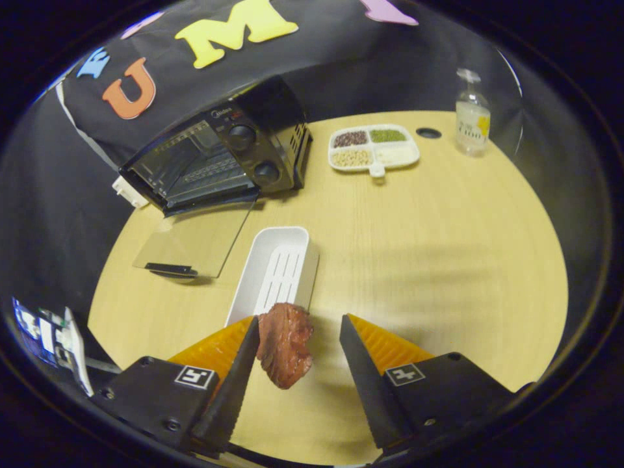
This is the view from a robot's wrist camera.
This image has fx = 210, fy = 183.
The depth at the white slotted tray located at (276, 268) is 25.7 cm.
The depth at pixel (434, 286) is 18.6 cm.
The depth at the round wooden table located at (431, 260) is 20.6 cm.
